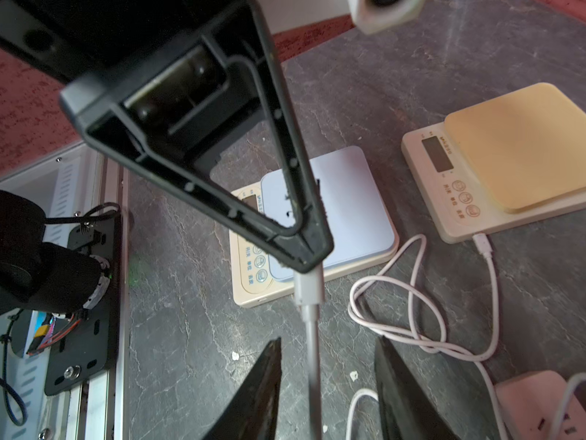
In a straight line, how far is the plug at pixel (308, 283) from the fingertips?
3.1 centimeters
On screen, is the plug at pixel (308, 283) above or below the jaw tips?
above
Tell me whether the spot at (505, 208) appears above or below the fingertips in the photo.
above
